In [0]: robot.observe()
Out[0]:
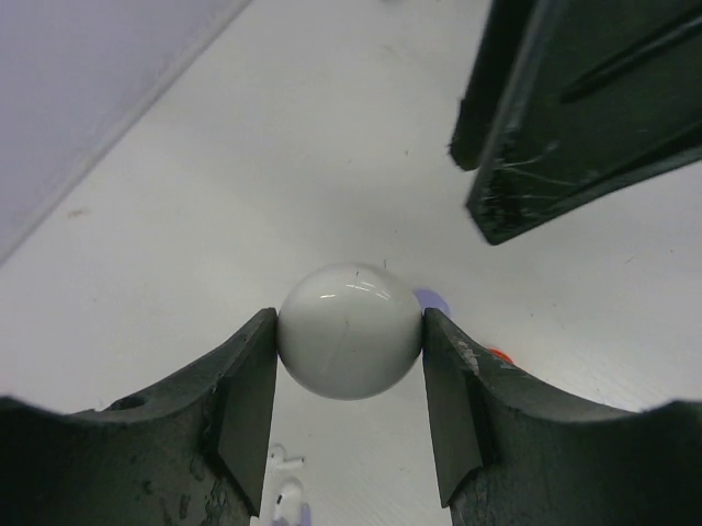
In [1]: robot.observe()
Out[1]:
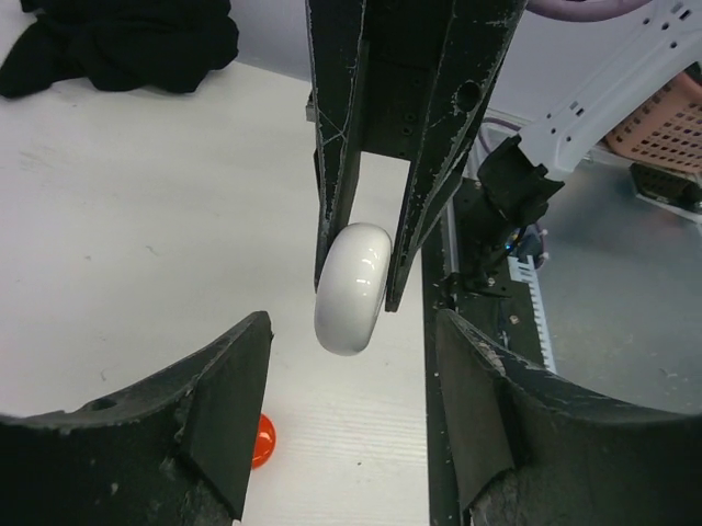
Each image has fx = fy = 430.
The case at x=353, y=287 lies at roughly 13.5 centimeters from the camera.
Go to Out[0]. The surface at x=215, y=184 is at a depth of 48.5 centimeters.
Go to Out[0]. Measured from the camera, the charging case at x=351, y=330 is 13.2 centimeters away.
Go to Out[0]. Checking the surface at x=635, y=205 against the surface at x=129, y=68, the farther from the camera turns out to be the surface at x=129, y=68.
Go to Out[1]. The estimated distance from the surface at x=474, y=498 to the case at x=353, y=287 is 6.6 centimeters.
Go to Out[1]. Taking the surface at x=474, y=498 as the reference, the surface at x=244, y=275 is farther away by 36.7 centimeters.
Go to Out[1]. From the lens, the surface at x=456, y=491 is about 40.6 centimeters away.
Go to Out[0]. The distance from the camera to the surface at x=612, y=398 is 32.6 centimeters.
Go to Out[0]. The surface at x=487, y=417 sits 7.8 centimeters from the camera.
